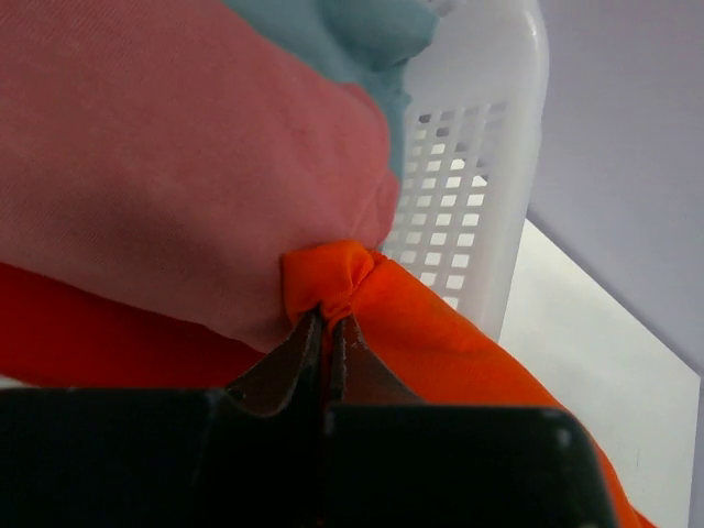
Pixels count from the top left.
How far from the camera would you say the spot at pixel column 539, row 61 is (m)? 0.205 meters
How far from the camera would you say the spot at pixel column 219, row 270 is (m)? 0.119 meters
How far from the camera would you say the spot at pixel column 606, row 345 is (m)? 0.492 meters
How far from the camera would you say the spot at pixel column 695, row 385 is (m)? 0.700 meters
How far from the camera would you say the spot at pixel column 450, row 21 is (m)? 0.210 meters
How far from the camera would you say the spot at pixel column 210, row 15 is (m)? 0.116 meters
